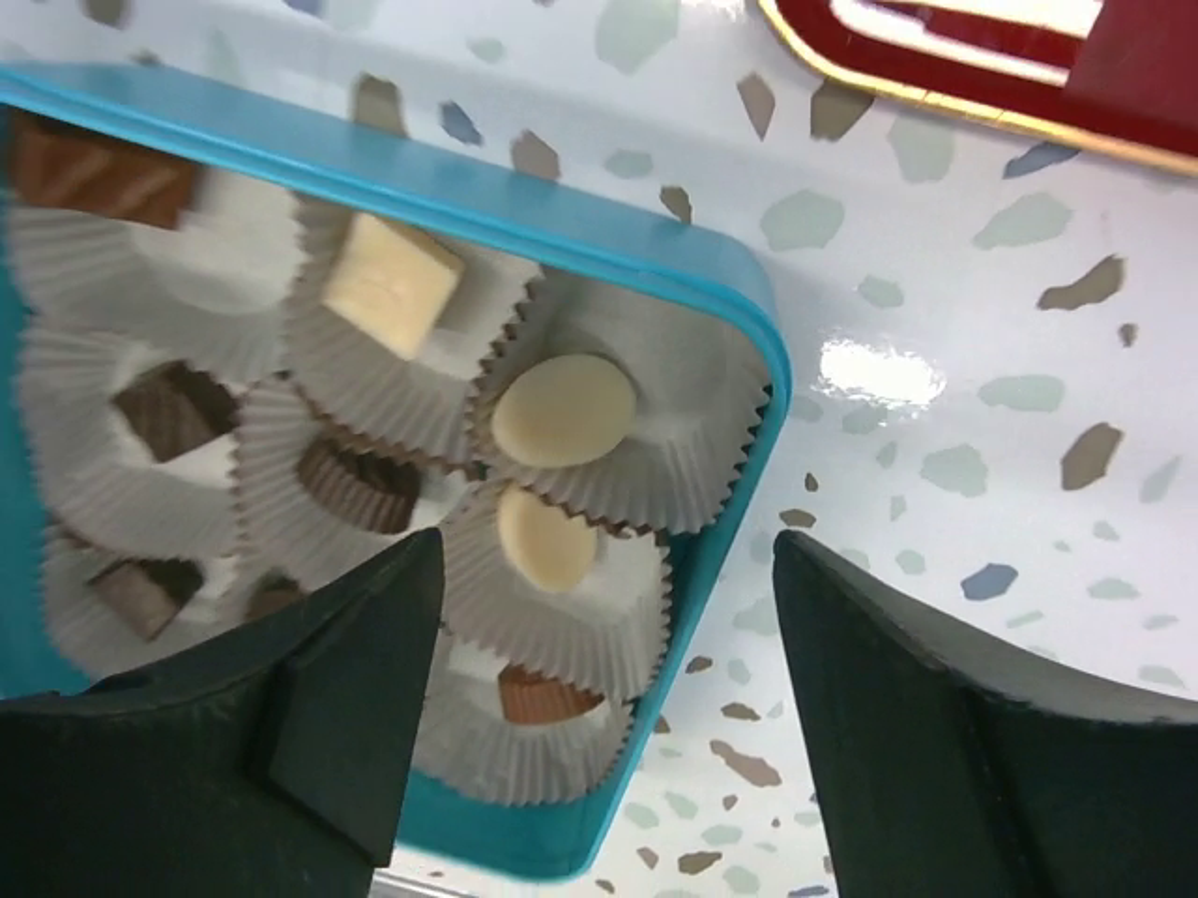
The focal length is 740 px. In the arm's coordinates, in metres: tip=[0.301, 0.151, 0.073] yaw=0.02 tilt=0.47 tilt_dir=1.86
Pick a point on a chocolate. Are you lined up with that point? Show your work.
Chocolate: at (176, 410)
Going straight down, the gripper lands at: (632, 455)
Offset right in the image ≈ -0.134 m
Offset up in the image ≈ 0.003 m
Image right, in the arm's axes = (cos(yaw), sin(yaw)) = (cos(0.02), sin(0.02)) = (1.000, 0.020)
Image up, in the arm's axes = (-sin(yaw), cos(yaw)) = (-0.020, 1.000)
Move = offset right × image right + offset up × image up = -0.134 × (1.000, 0.020) + 0.003 × (-0.020, 1.000) = (-0.134, 0.000) m
New position = tip + move = (0.301, 0.151) + (-0.134, 0.000) = (0.167, 0.151) m
Length of the move = √((-0.134)² + 0.000²) = 0.134 m
Lined up (within 0.02 m)? 0.134 ≥ 0.02, so no
